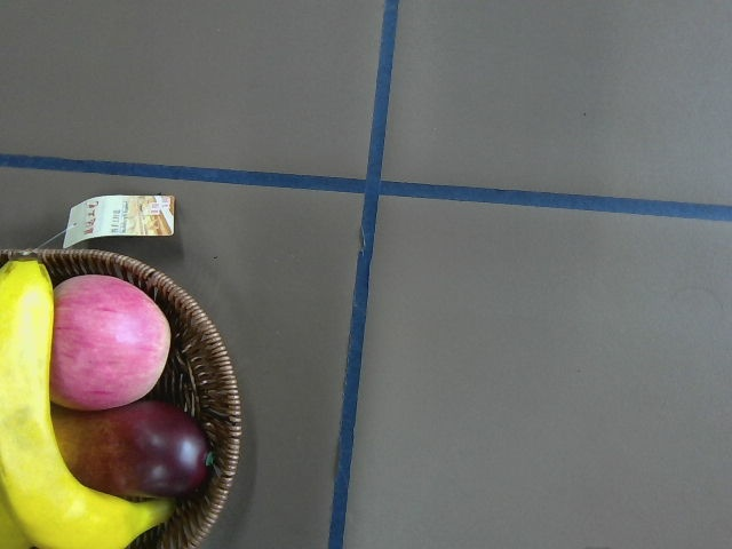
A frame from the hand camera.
| Euclidean the pink apple located at (102,342)–the dark red fruit located at (144,446) | 69 mm |
| measured depth of the dark red fruit located at (144,446) | 320 mm |
| the pink apple located at (102,342) distance to camera | 307 mm |
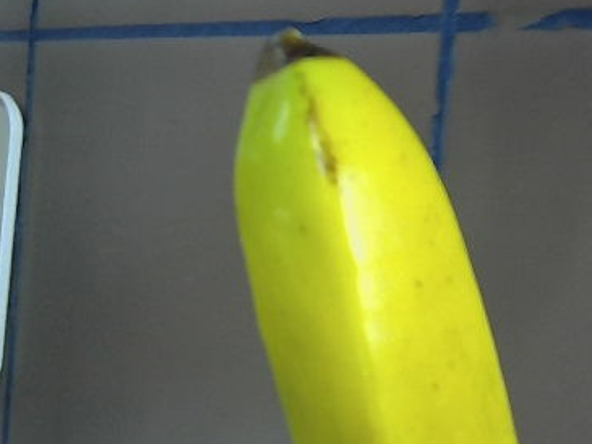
| Euclidean pixel (318,433)–the yellow banana located at (377,345) | 20 mm |
| measured depth of pixel (318,433) | 132 mm |
| the yellow banana located at (377,345) distance to camera | 126 mm |
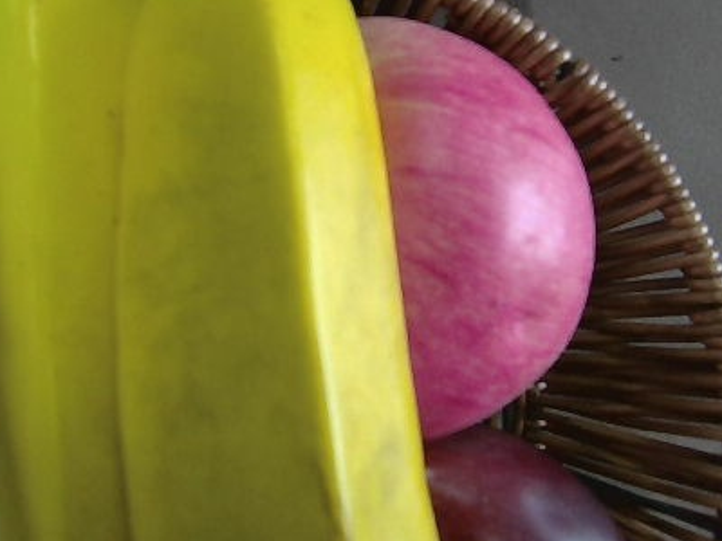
| Euclidean the pink apple located at (491,210)–pixel (502,199) | 3 mm |
| measured depth of pixel (502,199) | 141 mm |
| the pink apple located at (491,210) distance to camera | 140 mm |
